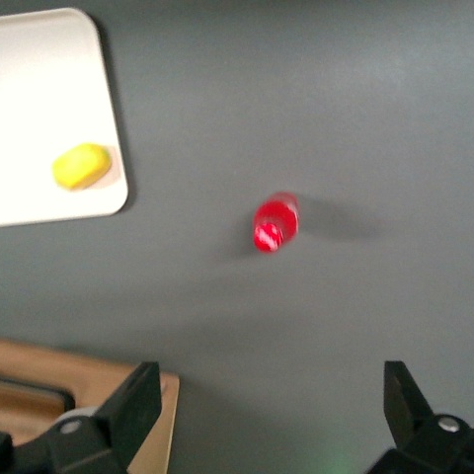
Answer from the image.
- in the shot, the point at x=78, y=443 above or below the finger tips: Below.
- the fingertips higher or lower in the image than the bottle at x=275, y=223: Lower.
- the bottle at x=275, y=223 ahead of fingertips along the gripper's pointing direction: 23 centimeters.
